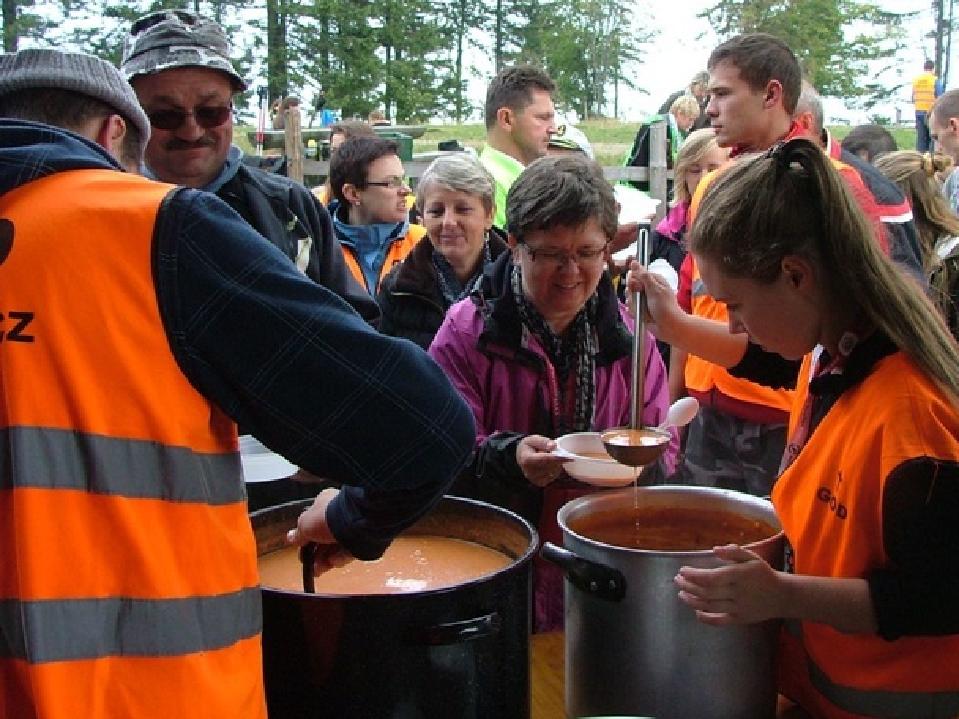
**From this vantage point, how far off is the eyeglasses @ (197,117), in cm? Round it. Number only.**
263

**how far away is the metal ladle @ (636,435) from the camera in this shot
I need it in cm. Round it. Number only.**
227

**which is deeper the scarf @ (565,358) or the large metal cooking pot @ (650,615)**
scarf

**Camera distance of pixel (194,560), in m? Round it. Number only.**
1.69

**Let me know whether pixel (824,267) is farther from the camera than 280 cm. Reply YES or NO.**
NO

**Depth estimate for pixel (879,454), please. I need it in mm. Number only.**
1900

